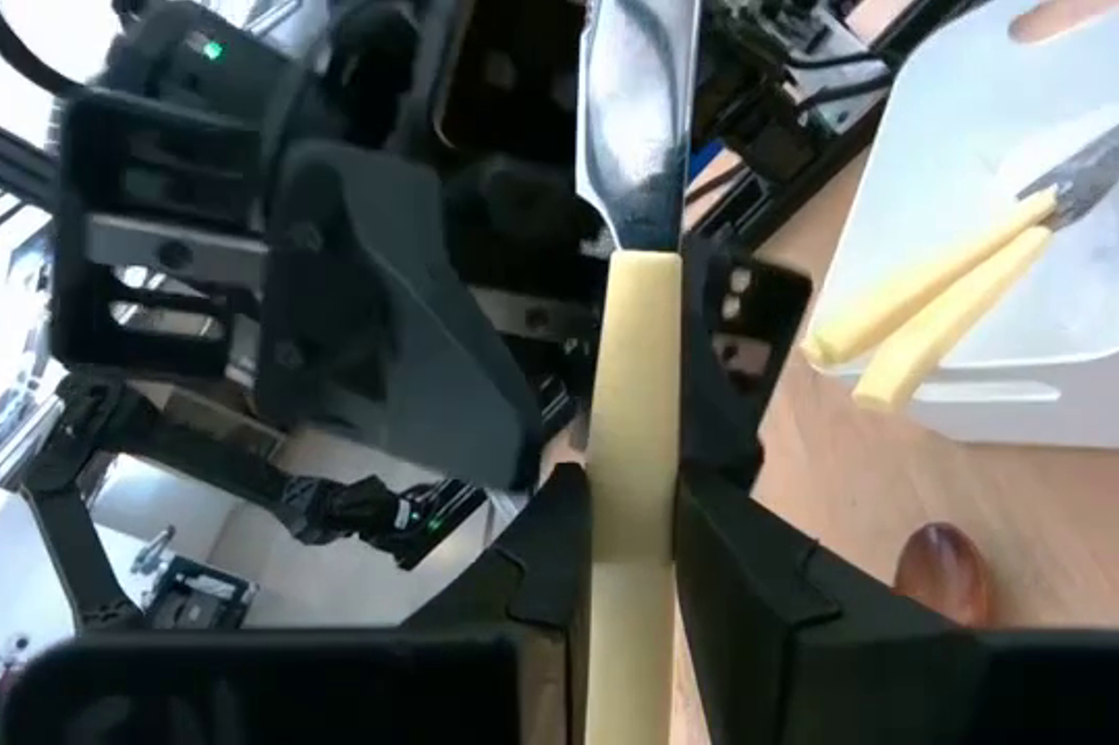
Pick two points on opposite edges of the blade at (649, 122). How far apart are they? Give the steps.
Physical size ≈ 1.8 cm
Edge pixels: (577, 117), (689, 125)
Apparent size = sqrt((689 - 577)^2 + (125 - 117)^2) = 112 px
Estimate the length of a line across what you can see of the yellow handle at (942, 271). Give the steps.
Physical size ≈ 12.1 cm
Edge pixels: (811, 360), (1056, 196)
Apparent size = sqrt((1056 - 811)^2 + (360 - 196)^2) = 295 px
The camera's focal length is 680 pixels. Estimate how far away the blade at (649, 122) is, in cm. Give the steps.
Depth = focal length * physical size / apparent size = 680 * 1.8 / 112 = 10.9 cm
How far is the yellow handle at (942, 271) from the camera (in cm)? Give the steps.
Depth = focal length * physical size / apparent size = 680 * 12.1 / 295 = 27.9 cm
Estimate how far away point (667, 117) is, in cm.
10.8
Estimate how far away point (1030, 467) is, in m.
0.278
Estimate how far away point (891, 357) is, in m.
0.246
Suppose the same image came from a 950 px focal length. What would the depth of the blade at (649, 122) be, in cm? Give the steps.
Depth = focal length * physical size / apparent size = 950 * 1.8 / 112 = 15.3 cm
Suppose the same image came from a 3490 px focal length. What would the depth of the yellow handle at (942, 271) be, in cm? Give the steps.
Depth = focal length * physical size / apparent size = 3490 * 12.1 / 295 = 143.1 cm
